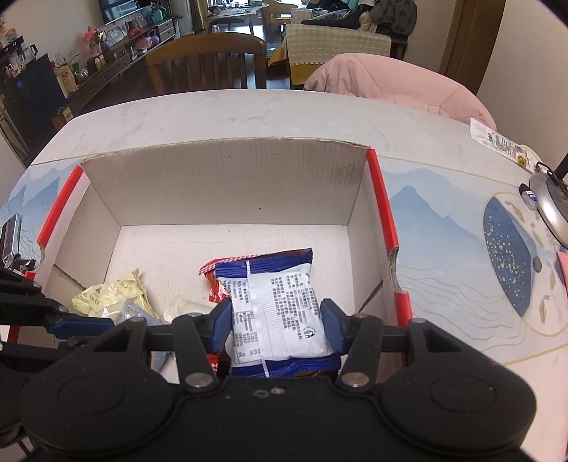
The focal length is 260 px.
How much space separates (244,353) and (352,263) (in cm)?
16.2

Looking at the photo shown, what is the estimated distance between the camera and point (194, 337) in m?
0.079

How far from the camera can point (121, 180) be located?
0.227 m

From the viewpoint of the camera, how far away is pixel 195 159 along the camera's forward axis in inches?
8.43

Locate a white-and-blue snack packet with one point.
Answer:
[275,313]

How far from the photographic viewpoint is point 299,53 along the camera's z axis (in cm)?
141.4

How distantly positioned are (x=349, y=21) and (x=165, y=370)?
2019mm

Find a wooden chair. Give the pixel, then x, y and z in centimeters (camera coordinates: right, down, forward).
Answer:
[206, 64], at (-26.5, -65.7, 79.0)

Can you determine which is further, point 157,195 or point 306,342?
point 157,195

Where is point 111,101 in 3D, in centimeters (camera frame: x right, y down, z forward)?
(-169.5, -143.4, 201.6)

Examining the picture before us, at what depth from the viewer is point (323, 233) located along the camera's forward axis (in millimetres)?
279

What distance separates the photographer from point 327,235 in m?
0.277

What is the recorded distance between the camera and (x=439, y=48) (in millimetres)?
1233

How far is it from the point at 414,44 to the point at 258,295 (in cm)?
205.0

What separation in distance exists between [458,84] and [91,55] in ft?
11.014

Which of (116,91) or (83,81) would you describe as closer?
(83,81)

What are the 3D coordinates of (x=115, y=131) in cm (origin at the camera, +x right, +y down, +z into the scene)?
(-32.0, -21.9, 41.6)

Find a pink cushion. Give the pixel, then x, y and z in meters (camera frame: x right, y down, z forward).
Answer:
(391, 85), at (0.270, -0.376, 0.512)

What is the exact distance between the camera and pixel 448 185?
0.318 meters

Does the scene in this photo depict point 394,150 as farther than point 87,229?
Yes
